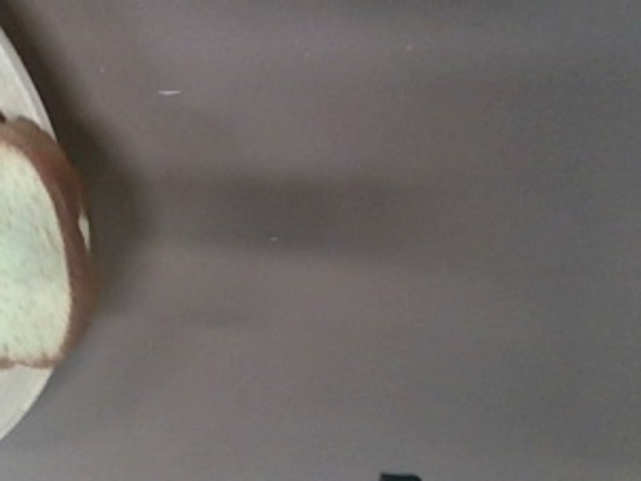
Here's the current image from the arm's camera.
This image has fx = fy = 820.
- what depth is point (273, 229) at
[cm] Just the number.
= 35
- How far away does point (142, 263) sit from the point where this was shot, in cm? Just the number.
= 37
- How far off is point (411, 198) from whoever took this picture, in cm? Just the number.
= 34
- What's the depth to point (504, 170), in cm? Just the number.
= 33
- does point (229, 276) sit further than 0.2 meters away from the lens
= Yes.
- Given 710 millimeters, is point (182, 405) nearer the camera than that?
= Yes.
